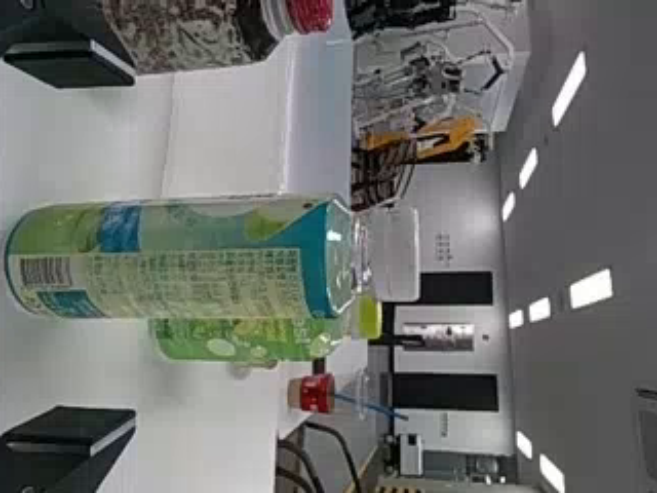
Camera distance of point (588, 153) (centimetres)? 470.3 cm
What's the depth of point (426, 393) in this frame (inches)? 346.1 in
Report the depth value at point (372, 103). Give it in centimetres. 422.3 cm
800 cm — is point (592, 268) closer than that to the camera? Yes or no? yes
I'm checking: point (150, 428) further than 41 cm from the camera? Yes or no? no
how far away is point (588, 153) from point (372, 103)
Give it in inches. 97.7 in
